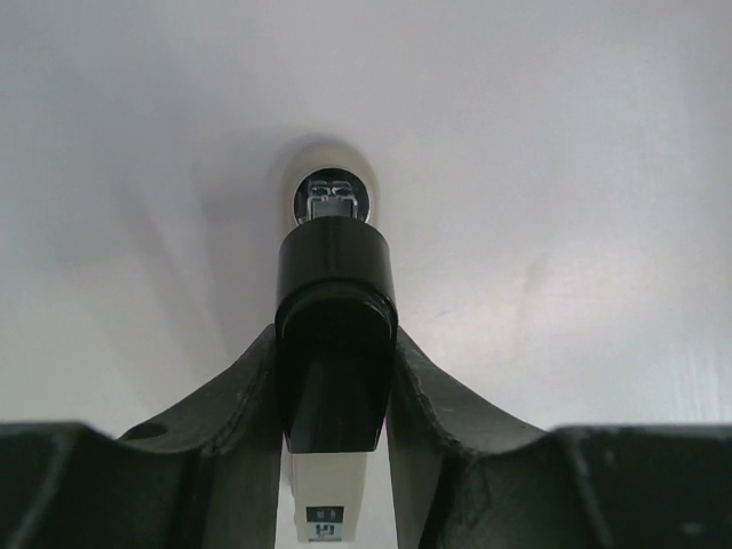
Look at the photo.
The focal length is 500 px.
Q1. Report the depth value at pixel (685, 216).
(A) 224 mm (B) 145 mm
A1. (A) 224 mm

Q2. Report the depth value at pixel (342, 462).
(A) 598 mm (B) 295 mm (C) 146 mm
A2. (C) 146 mm

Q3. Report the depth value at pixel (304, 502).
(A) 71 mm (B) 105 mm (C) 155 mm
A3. (C) 155 mm

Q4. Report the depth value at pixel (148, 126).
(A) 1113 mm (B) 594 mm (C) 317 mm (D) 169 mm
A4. (D) 169 mm

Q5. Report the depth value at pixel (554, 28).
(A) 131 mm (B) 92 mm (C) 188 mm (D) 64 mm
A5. (C) 188 mm

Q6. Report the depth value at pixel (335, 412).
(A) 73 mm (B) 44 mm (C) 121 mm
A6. (C) 121 mm

